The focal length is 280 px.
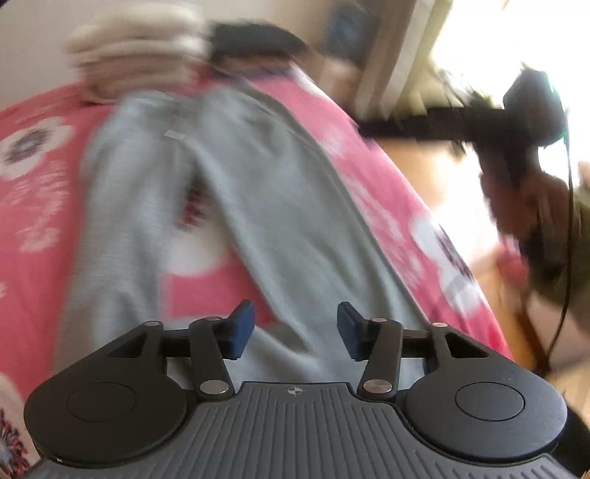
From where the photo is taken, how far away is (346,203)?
43.9 cm

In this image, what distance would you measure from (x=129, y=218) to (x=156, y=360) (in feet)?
0.998

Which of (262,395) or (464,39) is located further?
(464,39)

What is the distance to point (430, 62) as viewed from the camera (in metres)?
1.371

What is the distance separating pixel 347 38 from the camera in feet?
4.180

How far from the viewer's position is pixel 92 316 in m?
0.246

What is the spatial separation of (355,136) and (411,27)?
1.175 meters

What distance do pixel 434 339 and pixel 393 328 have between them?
1.7 cm

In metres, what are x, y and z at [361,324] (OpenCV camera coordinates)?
(0.026, 0.034, 0.109)

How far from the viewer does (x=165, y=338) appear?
86mm

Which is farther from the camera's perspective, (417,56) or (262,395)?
(417,56)

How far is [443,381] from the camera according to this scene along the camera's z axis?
0.201 ft

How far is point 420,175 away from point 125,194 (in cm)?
161.2

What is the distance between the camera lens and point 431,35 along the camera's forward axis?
119.4cm

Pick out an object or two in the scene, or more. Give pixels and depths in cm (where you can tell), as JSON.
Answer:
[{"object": "grey sweatpants", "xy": [266, 206], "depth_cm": 39.8}, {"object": "pink bed", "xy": [33, 229]}]

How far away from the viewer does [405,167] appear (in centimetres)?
155.4

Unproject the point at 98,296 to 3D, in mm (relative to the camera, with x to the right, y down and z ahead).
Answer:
(-236, 64, 260)

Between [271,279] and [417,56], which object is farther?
[417,56]
